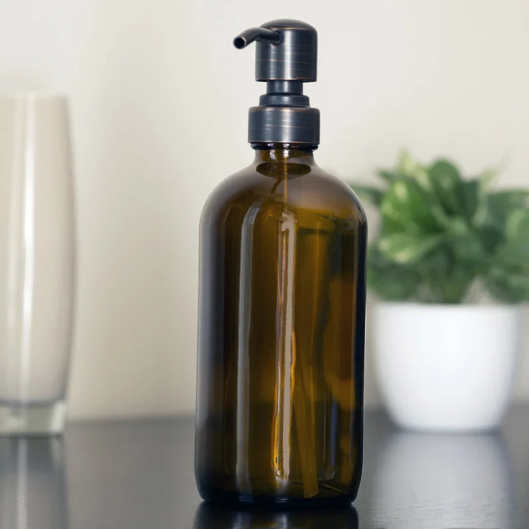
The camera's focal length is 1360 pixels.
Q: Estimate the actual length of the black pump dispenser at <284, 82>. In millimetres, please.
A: about 55 mm
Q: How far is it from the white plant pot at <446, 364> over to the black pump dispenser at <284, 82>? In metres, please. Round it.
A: about 0.29 m
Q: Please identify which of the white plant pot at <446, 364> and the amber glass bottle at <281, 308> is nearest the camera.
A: the amber glass bottle
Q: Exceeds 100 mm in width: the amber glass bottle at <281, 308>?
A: no
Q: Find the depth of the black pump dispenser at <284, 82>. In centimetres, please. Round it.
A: about 61 cm
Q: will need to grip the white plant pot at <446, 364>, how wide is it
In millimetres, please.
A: about 87 mm
